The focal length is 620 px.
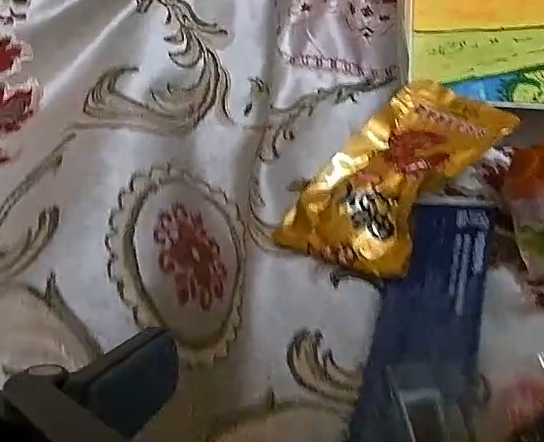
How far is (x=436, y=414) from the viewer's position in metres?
0.18

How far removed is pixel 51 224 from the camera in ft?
0.66

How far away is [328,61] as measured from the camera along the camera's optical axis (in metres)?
0.35

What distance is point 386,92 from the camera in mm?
320

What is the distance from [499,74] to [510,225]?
0.384 ft

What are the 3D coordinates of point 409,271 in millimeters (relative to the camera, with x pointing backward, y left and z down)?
(-233, -52, 20)

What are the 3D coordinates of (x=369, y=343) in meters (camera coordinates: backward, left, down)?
(-0.218, -0.034, 0.044)

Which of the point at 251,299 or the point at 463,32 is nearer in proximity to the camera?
the point at 251,299

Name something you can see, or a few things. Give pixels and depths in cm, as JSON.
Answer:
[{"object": "gold snack bag", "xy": [384, 180], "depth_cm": 24.9}, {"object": "dark blue packet", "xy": [442, 288], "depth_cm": 22.5}]

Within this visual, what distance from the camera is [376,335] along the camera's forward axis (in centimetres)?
21.5

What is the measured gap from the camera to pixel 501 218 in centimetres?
25.0

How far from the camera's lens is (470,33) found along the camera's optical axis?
1.126 feet

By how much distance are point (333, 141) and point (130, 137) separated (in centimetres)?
10.8

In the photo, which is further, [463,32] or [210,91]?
[463,32]

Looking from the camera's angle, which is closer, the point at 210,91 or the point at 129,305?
the point at 129,305

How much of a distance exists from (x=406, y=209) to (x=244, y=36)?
13.5cm

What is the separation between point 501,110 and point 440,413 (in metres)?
0.15

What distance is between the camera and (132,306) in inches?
7.25
